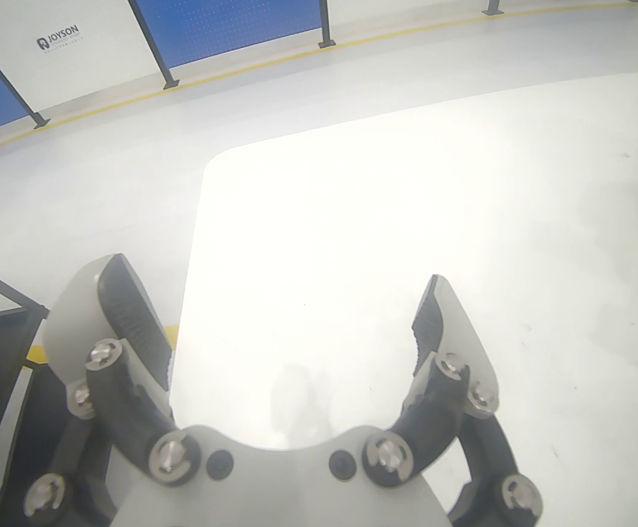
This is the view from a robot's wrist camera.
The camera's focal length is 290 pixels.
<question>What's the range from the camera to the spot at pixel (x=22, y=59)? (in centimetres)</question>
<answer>224.2 cm</answer>
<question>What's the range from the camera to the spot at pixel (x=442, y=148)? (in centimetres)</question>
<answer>40.0 cm</answer>
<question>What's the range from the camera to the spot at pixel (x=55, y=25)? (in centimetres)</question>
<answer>211.4 cm</answer>
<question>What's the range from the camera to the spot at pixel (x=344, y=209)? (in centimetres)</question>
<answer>35.6 cm</answer>
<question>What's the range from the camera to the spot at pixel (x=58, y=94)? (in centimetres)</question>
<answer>253.9 cm</answer>
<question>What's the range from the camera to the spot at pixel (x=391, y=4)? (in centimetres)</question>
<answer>246.9 cm</answer>
